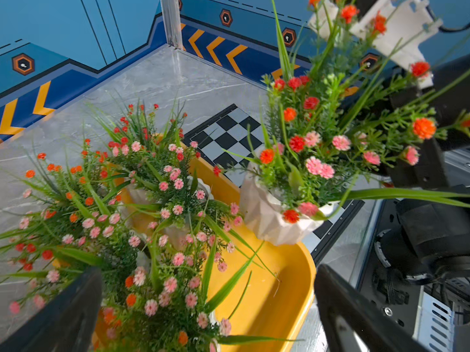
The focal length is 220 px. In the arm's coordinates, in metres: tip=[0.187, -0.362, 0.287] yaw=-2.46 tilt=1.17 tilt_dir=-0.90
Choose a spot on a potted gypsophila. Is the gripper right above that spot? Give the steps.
Potted gypsophila: pixel (330, 143)
Where the gripper would land: (208, 312)
Gap right in the picture ~ 0.082 m
Gap up in the picture ~ 0.075 m
Picture right, in the arm's axes = (cos(yaw), sin(yaw)) = (cos(-2.46), sin(-2.46)) = (-0.777, -0.630)
Picture up, in the arm's axes = (-sin(yaw), cos(yaw)) = (0.630, -0.777)
Move = gap right * picture right + gap up * picture up = 0.082 * (-0.777, -0.630) + 0.075 * (0.630, -0.777) = (-0.016, -0.110) m
Target = tip + move = (0.187, -0.362) + (-0.016, -0.110) = (0.171, -0.472) m
Length of the move = sqrt((-0.016)**2 + (-0.110)**2) = 0.111 m
Lined up (within 0.02 m)? 0.111 >= 0.02, so no
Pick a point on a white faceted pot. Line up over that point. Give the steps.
White faceted pot: pixel (260, 206)
Where the gripper would land: (208, 312)
Gap right in the picture ~ 0.049 m
Gap up in the picture ~ 0.073 m
Picture right, in the arm's axes = (cos(yaw), sin(yaw)) = (cos(-2.46), sin(-2.46)) = (-0.777, -0.630)
Picture up, in the arm's axes = (-sin(yaw), cos(yaw)) = (0.630, -0.777)
Move = gap right * picture right + gap up * picture up = 0.049 * (-0.777, -0.630) + 0.073 * (0.630, -0.777) = (0.008, -0.088) m
Target = tip + move = (0.187, -0.362) + (0.008, -0.088) = (0.195, -0.450) m
Length of the move = sqrt(0.008**2 + (-0.088)**2) = 0.088 m
Lined up already (within 0.02 m)? 0.088 >= 0.02, so no
